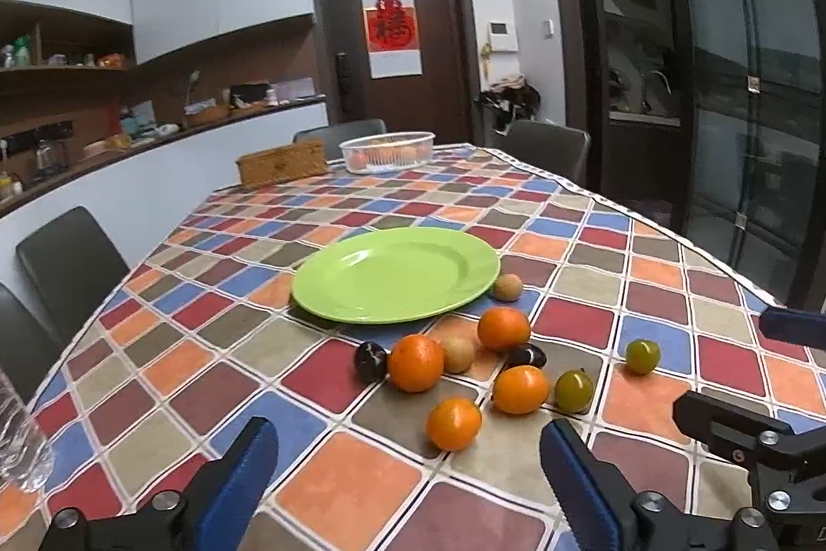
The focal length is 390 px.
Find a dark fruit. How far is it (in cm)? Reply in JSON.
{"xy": [372, 358], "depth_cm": 27.9}
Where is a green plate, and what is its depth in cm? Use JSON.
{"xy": [397, 275], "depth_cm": 42.6}
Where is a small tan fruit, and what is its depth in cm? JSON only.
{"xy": [506, 289], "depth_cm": 35.6}
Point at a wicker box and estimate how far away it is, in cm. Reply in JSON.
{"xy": [298, 161], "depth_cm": 99.7}
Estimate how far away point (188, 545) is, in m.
0.06
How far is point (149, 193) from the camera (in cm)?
143.2
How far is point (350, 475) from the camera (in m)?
0.22
